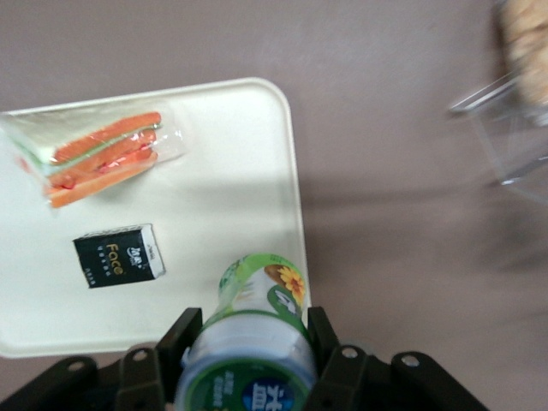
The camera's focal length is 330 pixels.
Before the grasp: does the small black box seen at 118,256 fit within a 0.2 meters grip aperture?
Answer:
yes
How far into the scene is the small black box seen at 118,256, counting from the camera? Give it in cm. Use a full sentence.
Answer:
The small black box seen at 118,256 sits 32.0 centimeters from the camera.
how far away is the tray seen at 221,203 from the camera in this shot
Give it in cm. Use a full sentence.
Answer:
The estimated depth of the tray seen at 221,203 from the camera is 33.0 centimeters.
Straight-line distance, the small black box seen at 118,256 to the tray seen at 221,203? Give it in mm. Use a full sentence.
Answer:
The real-world distance between the small black box seen at 118,256 and the tray seen at 221,203 is approximately 112 millimeters.
